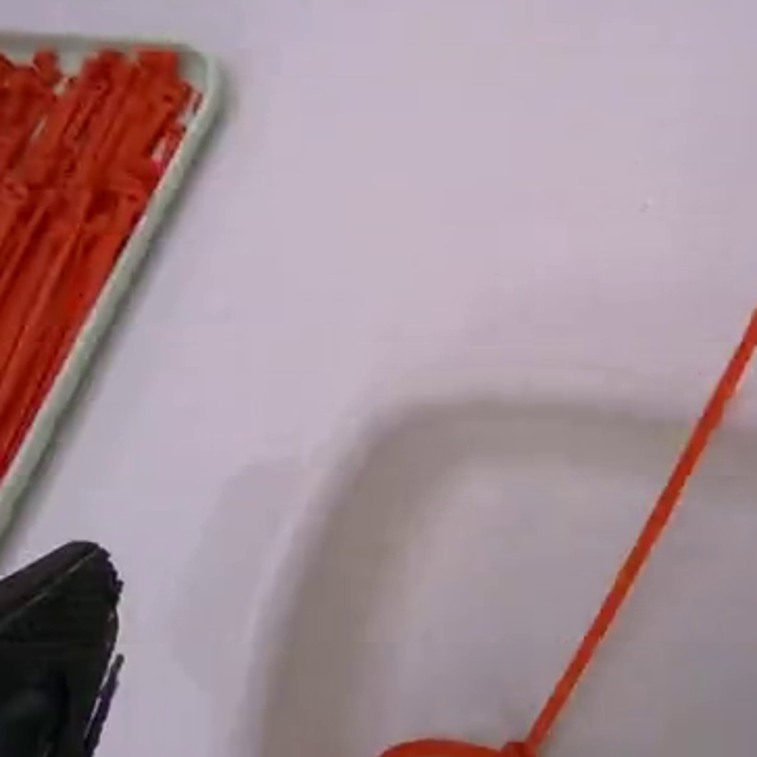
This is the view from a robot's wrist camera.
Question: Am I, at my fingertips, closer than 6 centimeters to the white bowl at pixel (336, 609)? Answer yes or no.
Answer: No

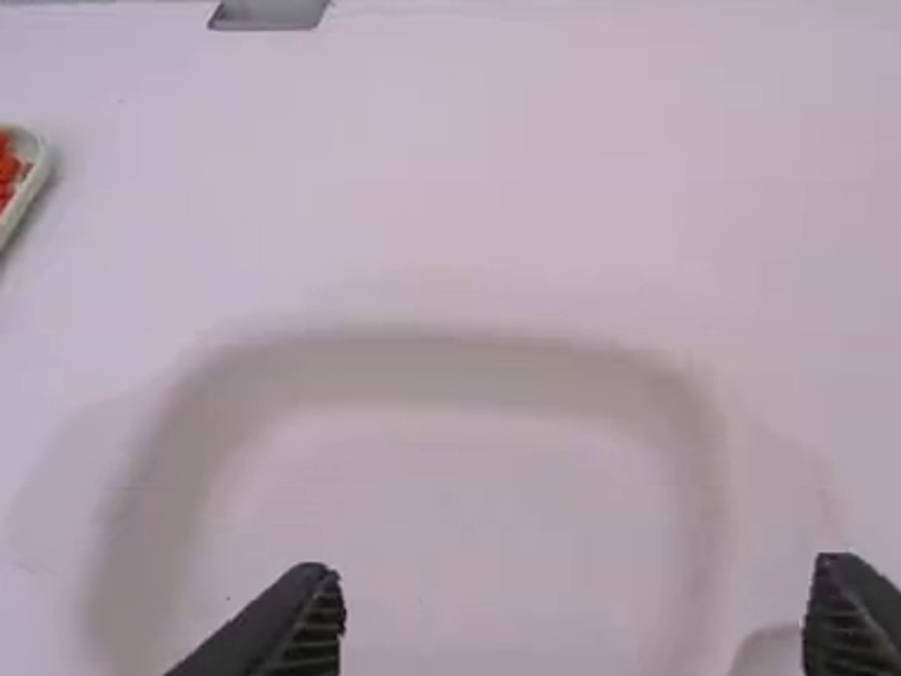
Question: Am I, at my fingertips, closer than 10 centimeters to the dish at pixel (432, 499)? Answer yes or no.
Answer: No

